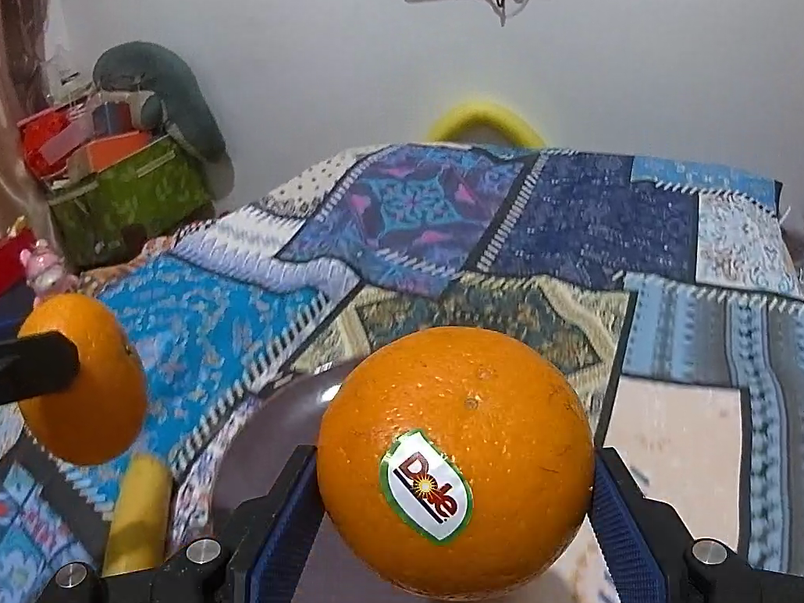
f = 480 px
Question: Scanning the photo from its left edge to its right, does the centre come after or before the patchwork cloth @ (645, 274)?
Answer: Before

Question: Which way should I slide the crop box to centre the patchwork cloth @ (645, 274), left or right?
Answer: Right

